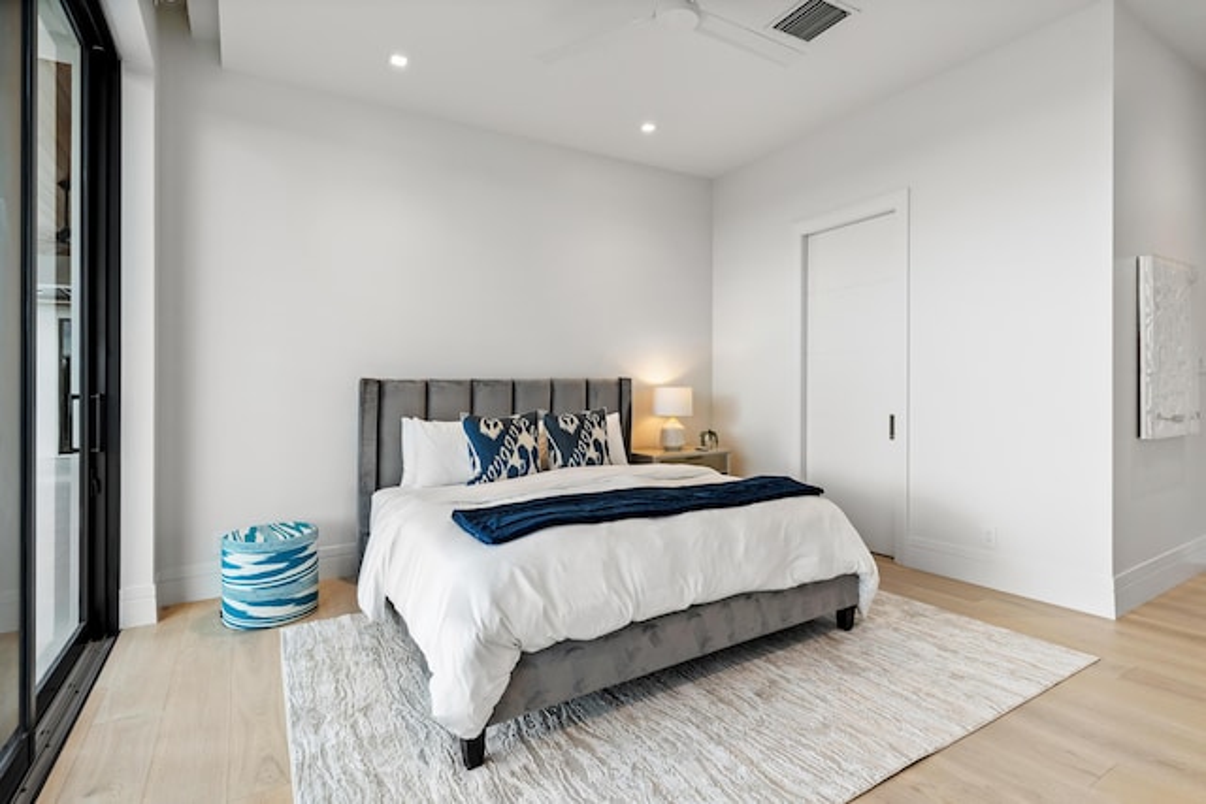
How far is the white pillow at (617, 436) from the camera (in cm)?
423.0
